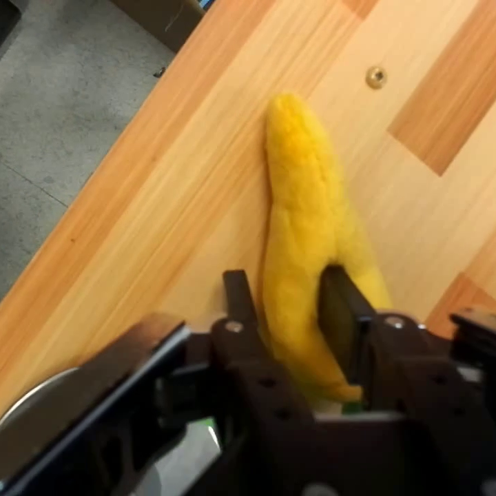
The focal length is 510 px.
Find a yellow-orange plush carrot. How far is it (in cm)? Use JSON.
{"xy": [306, 200], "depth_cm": 16.1}
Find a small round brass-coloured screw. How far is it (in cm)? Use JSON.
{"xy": [375, 77], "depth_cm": 18.7}
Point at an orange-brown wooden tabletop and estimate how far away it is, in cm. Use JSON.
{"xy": [185, 228], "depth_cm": 18.2}
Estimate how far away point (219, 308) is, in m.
0.18
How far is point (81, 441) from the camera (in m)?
0.09
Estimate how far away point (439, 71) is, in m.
0.19
